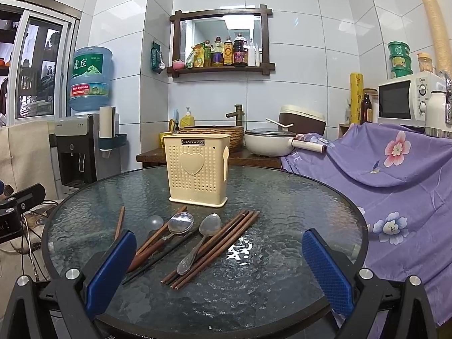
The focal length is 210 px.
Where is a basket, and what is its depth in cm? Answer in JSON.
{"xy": [237, 132], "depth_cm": 111.9}
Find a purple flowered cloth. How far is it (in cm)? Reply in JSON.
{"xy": [384, 169], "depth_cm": 64.1}
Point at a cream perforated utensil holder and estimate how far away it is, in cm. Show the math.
Position in the image: (196, 159)
Endpoints: (194, 204), (196, 133)
Span in pixels = √((196 - 194)² + (204 - 133)²) = 71 px
Real span ≈ 16.1 cm
Distance = focal length · real span / span in pixels = 210 · 16.1 / 71 = 47.6 cm
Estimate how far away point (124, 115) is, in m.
1.144
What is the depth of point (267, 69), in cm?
125.9
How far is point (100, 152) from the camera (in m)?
1.003
